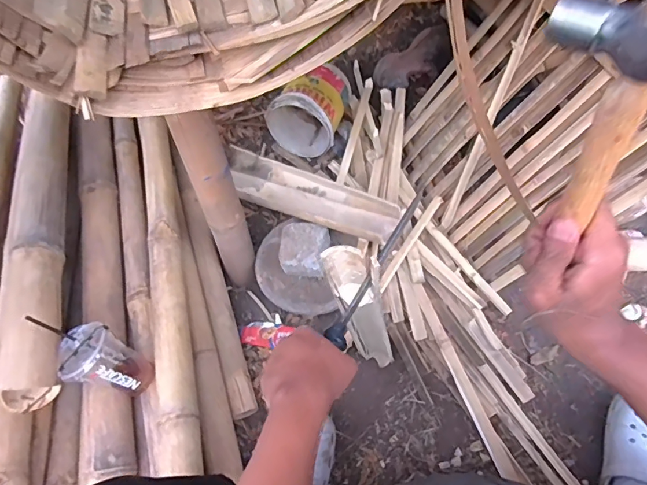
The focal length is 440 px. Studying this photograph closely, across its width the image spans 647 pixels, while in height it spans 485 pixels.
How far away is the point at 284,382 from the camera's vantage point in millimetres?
417

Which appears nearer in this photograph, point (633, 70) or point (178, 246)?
point (633, 70)

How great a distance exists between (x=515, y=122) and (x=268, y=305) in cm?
65.1

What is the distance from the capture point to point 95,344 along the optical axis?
71.2 centimetres

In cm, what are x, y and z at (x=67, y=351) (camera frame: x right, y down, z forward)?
(-39.0, 16.7, 69.9)

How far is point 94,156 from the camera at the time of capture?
3.322ft

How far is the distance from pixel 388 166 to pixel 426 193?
4.65 inches

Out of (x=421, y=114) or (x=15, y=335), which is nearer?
(x=15, y=335)

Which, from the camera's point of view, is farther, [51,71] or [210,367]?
[210,367]

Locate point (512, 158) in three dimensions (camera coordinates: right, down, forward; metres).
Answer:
(0.388, -0.172, 0.890)

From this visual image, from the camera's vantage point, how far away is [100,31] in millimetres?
429

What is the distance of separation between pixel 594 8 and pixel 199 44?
0.329 metres

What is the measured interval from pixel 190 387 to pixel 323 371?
387 mm

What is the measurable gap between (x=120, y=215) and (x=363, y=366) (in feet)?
1.993

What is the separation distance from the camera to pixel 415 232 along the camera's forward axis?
39.70 inches

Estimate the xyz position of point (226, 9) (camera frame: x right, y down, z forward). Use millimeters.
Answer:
(-97, -236, 459)

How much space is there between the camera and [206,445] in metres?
0.750

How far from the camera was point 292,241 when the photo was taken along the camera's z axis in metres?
0.953

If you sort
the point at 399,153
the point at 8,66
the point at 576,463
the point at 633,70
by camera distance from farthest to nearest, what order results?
the point at 399,153, the point at 576,463, the point at 8,66, the point at 633,70

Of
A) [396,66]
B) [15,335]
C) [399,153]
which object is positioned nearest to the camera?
[15,335]

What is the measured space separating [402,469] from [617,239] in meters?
0.660

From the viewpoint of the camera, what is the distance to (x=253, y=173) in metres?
1.160

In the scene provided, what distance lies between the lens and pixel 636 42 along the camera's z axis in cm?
18.6
